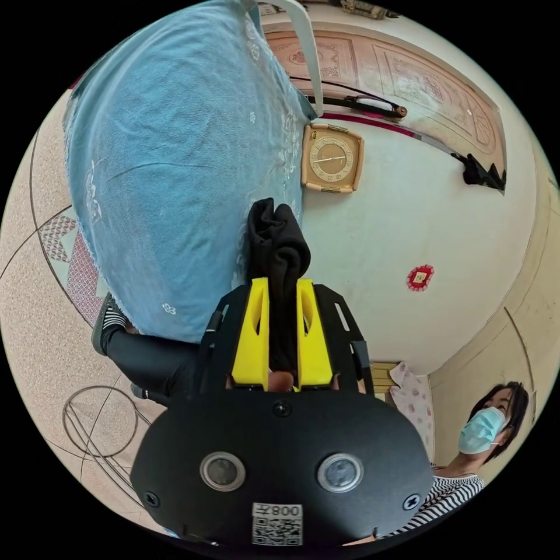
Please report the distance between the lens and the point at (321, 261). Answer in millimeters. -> 1322 mm
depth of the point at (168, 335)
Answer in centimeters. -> 28.1 cm
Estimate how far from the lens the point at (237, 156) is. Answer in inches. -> 8.3 in
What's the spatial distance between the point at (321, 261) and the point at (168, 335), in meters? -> 1.217 m
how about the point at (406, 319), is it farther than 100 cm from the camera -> Yes
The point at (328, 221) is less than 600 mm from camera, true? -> No
